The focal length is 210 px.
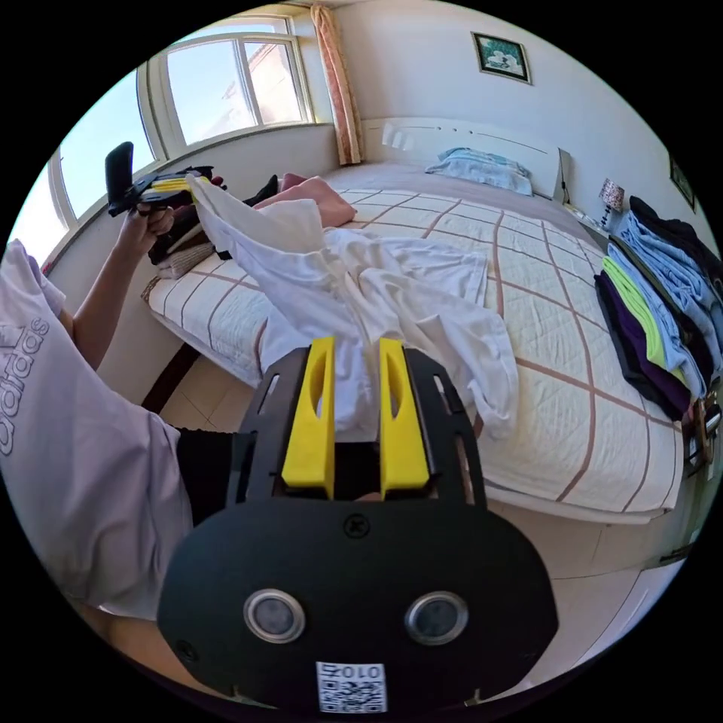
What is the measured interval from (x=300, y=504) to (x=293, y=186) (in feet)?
2.009

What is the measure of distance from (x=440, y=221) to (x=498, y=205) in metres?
0.454

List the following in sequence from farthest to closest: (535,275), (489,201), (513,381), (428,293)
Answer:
(489,201) → (535,275) → (428,293) → (513,381)

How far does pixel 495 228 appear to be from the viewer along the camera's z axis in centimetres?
46.2

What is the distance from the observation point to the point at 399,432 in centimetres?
7.4

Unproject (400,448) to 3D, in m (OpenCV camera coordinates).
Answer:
(0.013, 0.027, 0.069)

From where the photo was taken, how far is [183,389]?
3.219 ft

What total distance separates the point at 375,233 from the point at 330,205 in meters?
0.160

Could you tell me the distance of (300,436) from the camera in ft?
0.235

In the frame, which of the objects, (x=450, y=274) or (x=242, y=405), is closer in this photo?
(x=450, y=274)

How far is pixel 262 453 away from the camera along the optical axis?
6.6 centimetres

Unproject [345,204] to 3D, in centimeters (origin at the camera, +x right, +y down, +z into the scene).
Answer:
(-4.7, -46.6, 49.2)

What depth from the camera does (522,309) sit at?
280mm

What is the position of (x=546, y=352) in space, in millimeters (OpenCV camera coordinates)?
(264, -25, 234)

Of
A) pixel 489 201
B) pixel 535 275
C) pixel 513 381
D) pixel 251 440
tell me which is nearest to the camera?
pixel 251 440

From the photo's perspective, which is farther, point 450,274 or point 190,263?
point 190,263

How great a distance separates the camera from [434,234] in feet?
1.435

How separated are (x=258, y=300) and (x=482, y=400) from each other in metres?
0.388

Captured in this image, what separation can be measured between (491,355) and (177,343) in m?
1.423

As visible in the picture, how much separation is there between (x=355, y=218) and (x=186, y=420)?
3.932 ft

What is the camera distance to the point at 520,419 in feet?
0.662

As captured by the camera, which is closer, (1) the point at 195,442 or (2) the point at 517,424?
(2) the point at 517,424

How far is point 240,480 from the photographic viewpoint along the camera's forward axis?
59 millimetres
